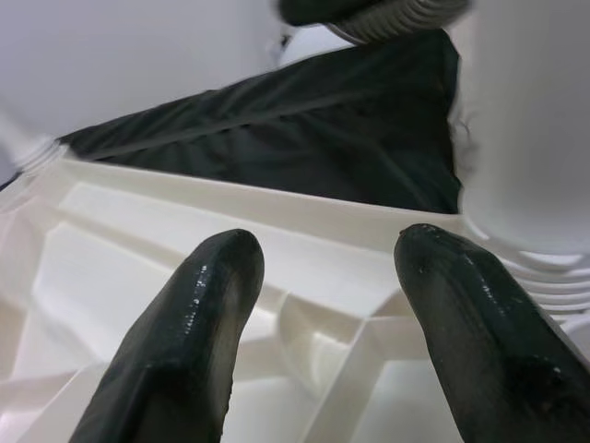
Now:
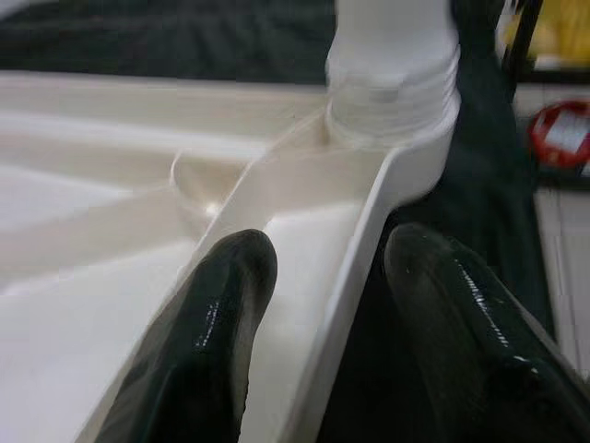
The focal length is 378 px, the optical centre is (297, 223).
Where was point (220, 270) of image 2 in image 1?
on the gripper
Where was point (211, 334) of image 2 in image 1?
on the gripper
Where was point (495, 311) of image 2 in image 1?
on the gripper
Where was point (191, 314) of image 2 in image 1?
on the gripper
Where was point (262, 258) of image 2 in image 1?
on the gripper
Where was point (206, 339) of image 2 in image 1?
on the gripper
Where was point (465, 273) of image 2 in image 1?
on the gripper
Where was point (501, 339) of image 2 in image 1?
on the gripper
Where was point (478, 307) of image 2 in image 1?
on the gripper
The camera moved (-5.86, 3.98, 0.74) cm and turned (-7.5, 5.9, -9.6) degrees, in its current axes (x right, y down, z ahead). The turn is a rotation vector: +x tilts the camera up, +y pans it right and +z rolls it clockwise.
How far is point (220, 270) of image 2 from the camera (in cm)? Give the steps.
Match in image 1: it moves with the camera, so can't triangulate
Estimated depth ≈ 7.3 cm
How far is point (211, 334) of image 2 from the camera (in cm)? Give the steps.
Match in image 1: it moves with the camera, so can't triangulate
Estimated depth ≈ 6.0 cm
